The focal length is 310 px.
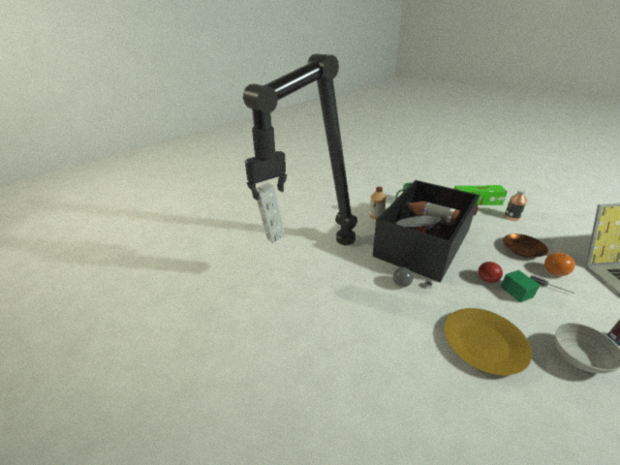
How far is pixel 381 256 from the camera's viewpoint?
3.859ft

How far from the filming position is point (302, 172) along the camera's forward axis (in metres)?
1.87

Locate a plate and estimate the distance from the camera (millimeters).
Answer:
(525,245), 1214 millimeters

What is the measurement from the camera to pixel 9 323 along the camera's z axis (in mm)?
1005

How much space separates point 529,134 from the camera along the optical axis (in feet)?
7.42

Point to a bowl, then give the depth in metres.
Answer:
[587,348], 0.840 metres

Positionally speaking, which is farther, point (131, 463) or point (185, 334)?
point (185, 334)

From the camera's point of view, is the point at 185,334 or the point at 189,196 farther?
the point at 189,196

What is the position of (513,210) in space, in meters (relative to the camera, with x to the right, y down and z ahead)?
(0.878, -0.094, 1.338)

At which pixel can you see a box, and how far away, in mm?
(270, 212), 933 mm

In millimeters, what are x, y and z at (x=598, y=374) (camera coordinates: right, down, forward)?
(731, 360, 789)

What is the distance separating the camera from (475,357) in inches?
32.78

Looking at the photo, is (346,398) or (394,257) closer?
(346,398)

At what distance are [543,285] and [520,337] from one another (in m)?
0.28

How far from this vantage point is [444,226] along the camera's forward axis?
1220 millimetres

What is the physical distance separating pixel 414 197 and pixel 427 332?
2.178 ft

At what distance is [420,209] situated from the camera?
1197 millimetres

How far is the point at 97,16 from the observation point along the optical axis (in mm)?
1924

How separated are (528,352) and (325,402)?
555 mm

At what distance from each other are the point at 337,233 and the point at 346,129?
152.5cm
